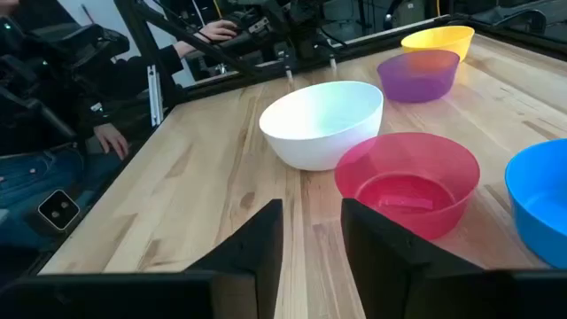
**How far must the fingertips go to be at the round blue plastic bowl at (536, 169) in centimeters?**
23.0 cm

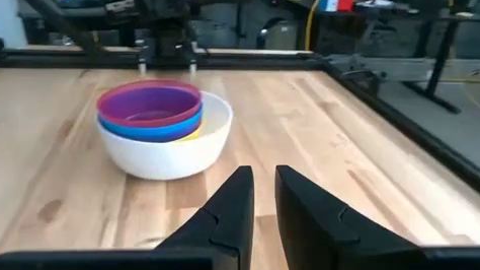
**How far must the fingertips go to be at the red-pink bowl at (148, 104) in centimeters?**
34.5 cm

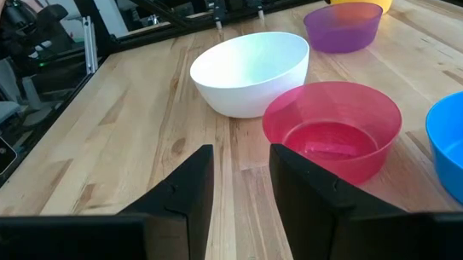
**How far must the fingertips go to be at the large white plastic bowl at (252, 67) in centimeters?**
33.3 cm

